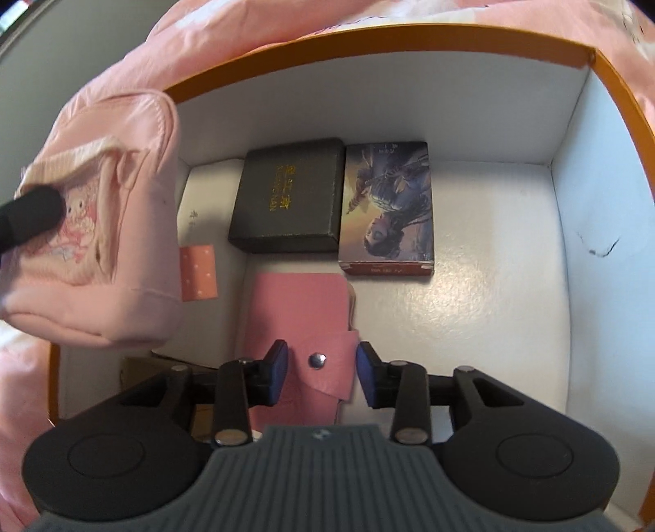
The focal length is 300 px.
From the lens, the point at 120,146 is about 8 cm away.
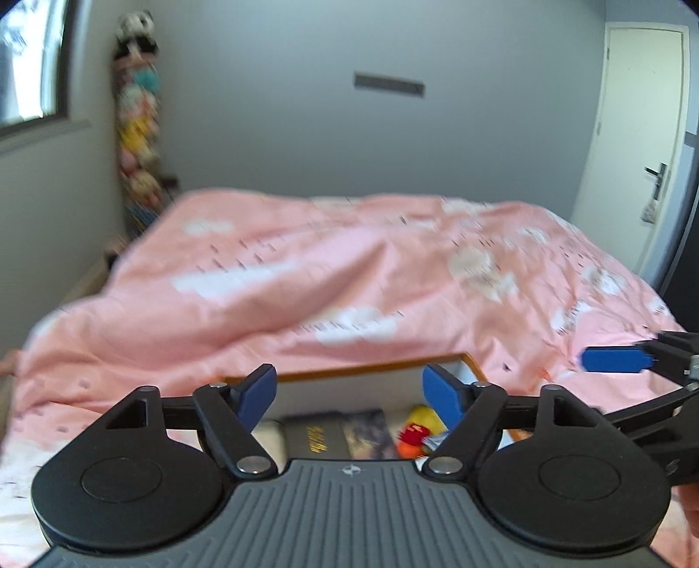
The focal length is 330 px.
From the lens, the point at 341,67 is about 156 cm away.
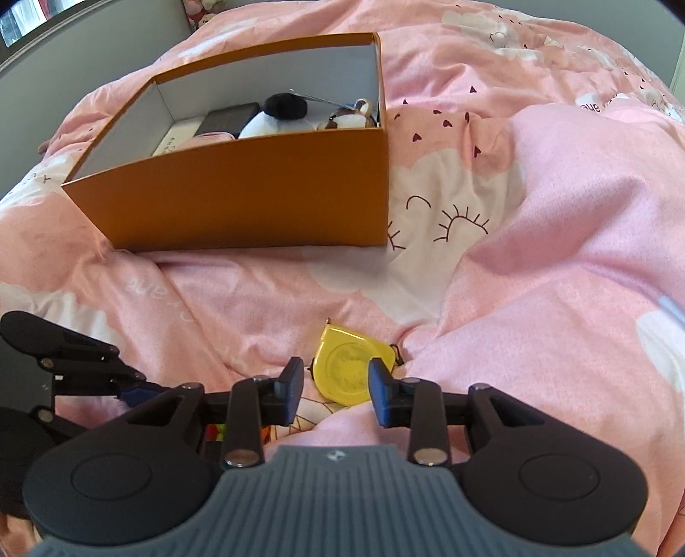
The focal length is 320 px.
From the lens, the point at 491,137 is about 27 cm away.
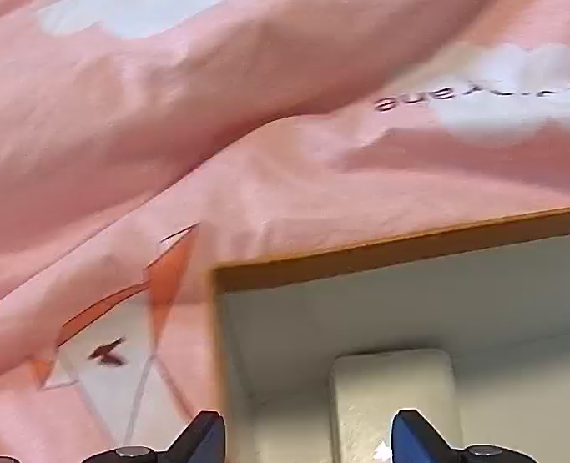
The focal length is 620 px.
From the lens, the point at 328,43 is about 36 cm away.
